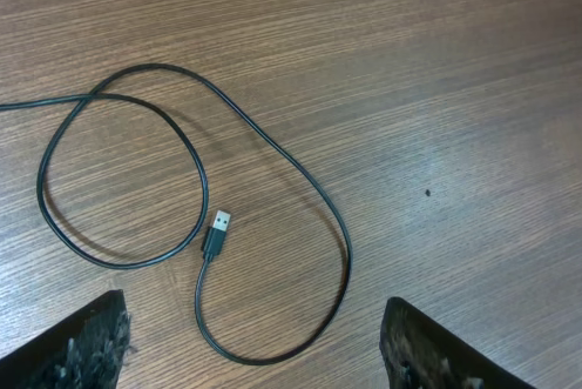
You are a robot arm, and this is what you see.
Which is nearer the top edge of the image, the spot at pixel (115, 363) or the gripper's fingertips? The gripper's fingertips
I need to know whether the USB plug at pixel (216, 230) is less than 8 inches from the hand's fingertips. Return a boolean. True
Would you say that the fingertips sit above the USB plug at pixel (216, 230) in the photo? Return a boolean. False
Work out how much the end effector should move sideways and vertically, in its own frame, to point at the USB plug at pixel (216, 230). Left by 1.1 inches, down by 2.8 inches
